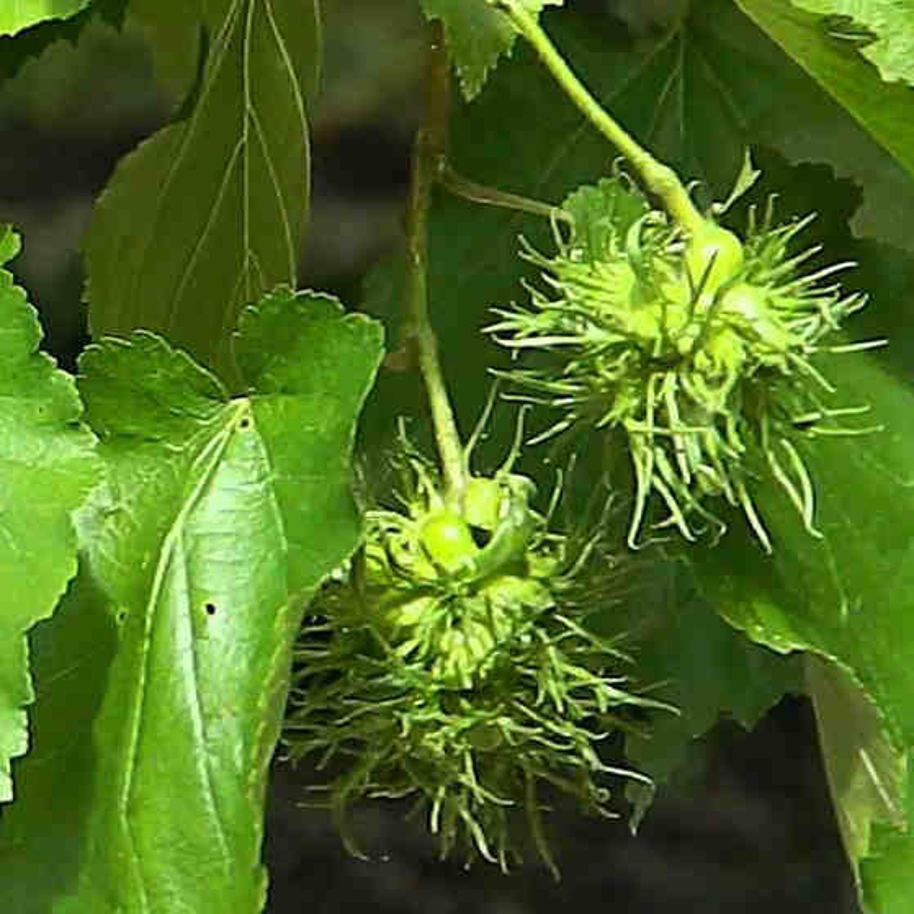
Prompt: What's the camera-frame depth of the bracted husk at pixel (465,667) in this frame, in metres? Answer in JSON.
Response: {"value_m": 0.571}

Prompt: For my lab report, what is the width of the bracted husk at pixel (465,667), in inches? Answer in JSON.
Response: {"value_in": 2.4}

